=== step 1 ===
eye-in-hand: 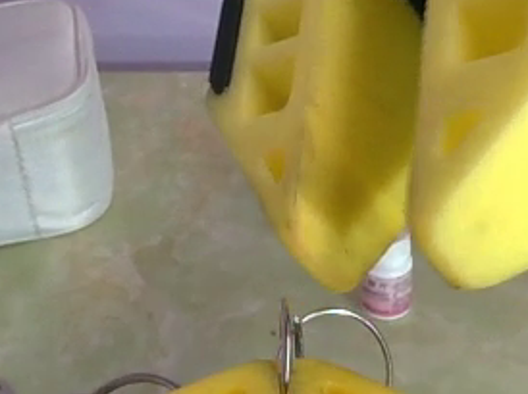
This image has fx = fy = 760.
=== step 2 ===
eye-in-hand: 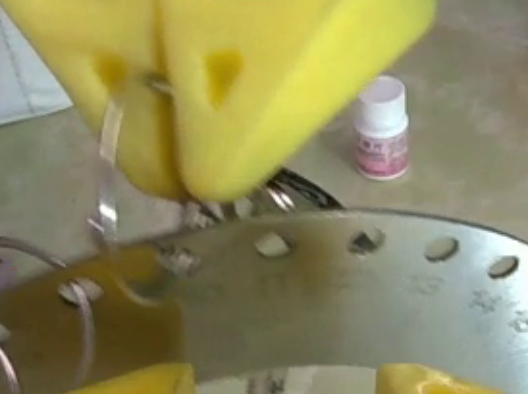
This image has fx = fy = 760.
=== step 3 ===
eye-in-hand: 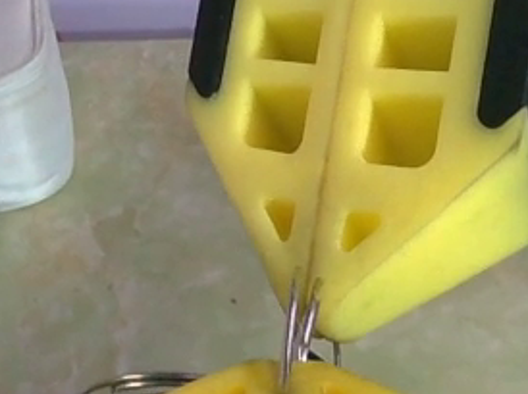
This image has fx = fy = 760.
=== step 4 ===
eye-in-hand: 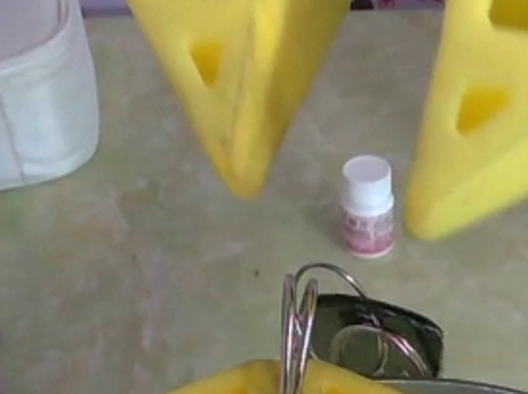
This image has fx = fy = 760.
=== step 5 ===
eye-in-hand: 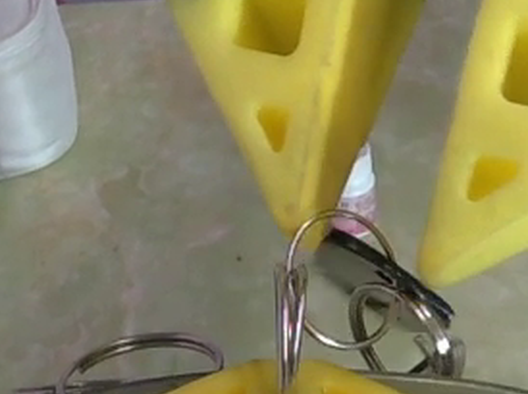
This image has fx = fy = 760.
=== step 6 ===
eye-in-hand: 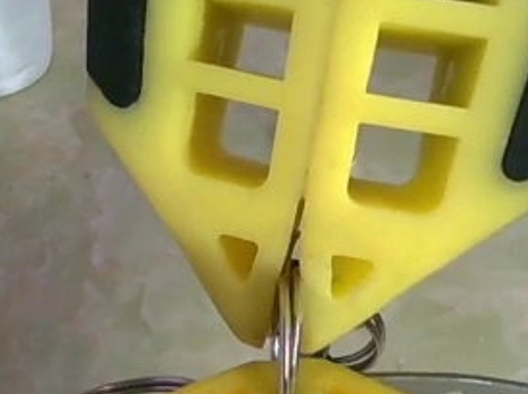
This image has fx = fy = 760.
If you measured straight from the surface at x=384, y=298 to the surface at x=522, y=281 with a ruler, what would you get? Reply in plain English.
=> About 0.268 meters, straight-line.
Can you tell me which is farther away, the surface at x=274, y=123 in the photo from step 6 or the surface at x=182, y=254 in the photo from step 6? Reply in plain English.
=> My answer is the surface at x=182, y=254 in the photo from step 6.
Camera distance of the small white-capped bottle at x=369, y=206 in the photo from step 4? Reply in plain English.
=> The camera is 0.395 meters from the small white-capped bottle at x=369, y=206 in the photo from step 4.
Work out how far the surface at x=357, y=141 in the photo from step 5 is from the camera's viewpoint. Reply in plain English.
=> About 0.115 meters.
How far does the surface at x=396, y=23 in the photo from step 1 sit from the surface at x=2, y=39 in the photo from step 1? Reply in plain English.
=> Estimated: 0.493 meters.
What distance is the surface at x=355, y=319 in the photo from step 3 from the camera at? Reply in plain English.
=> I'd say 0.105 meters.
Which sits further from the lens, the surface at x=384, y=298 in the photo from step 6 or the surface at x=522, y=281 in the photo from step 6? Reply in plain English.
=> the surface at x=522, y=281 in the photo from step 6
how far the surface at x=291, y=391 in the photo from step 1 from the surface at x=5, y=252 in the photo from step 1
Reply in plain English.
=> approx 0.445 meters
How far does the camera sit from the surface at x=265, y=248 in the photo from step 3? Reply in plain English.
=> It's 0.107 meters away.
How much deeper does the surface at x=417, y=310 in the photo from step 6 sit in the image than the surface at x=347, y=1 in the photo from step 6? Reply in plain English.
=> Approximately 0.256 meters.
